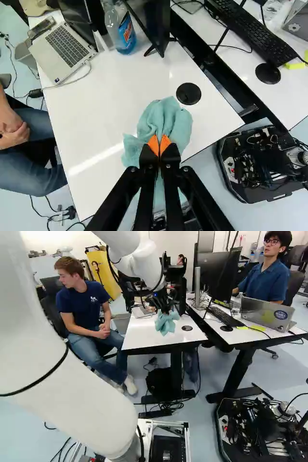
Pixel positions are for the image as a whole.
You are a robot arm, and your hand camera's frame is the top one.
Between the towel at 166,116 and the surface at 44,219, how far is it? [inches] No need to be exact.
66 in.
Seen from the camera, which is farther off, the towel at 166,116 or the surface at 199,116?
The surface at 199,116.
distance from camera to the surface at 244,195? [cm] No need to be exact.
86 cm.
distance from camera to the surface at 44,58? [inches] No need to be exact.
20 in.
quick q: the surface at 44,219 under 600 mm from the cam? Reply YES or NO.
NO.
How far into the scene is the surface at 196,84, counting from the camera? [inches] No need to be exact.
17 in.
